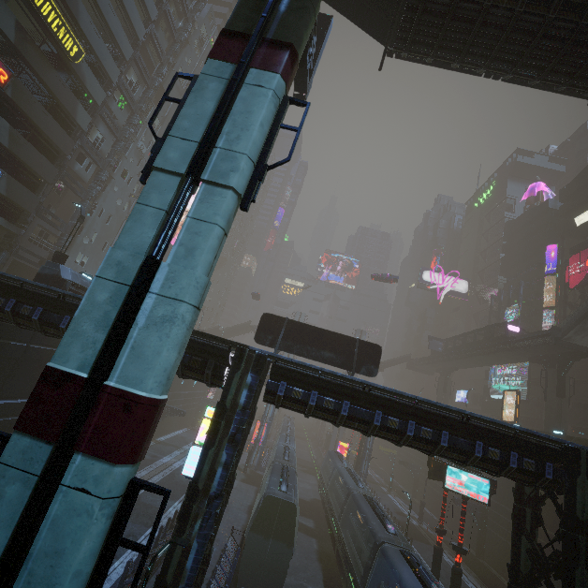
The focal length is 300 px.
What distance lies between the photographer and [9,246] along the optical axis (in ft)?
80.9

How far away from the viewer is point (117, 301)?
5737 millimetres

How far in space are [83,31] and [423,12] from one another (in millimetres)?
27507

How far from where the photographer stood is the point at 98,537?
475 cm

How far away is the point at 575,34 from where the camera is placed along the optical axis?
12525 mm

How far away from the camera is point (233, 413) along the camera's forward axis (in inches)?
567

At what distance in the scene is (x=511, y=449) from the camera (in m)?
12.0

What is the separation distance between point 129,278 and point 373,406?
410 inches

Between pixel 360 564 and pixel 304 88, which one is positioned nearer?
pixel 304 88

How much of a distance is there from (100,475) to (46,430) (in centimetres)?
122

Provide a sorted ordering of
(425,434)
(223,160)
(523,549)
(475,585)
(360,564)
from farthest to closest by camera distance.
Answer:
(475,585)
(360,564)
(523,549)
(425,434)
(223,160)

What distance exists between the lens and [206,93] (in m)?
7.29

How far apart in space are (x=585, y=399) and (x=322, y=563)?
36988 mm

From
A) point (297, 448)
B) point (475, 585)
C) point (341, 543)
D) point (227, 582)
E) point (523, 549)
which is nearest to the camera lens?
point (523, 549)

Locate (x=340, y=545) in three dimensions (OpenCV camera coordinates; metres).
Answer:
(3.41, 18.52, 21.93)

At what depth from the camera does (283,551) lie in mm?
16971

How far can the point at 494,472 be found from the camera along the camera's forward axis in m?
12.1

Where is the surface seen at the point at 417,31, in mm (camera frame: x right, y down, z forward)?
(5758, -12276, 14069)

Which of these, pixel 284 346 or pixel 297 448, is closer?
pixel 284 346

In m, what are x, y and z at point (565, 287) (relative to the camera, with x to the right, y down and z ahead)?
(38.87, -0.86, 42.69)

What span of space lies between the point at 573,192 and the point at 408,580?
197 ft

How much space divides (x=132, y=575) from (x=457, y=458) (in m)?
16.7

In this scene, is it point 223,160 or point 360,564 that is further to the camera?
point 360,564
